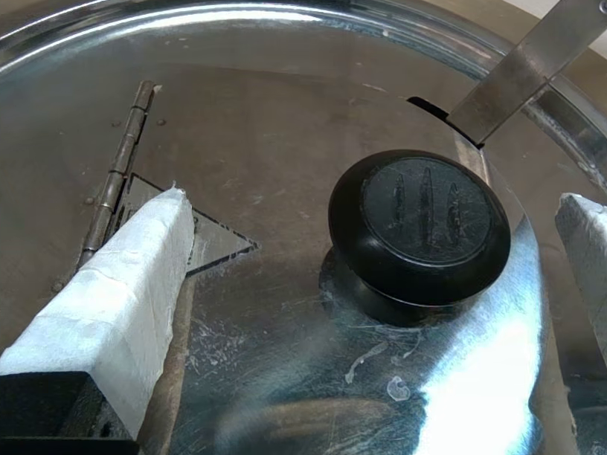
[request] From this vantage point, how far off is the pale triangular sticker at (219, 242)? Measure in m.
[reply] Approximately 0.148 meters.
[request] Estimate the distance between the camera and the spot at pixel (546, 122). Measure in m.
[reply] Approximately 0.181 meters.
[request] Report the depth value at the spot at pixel (339, 279). Measure in m.
[reply] Approximately 0.142 meters.
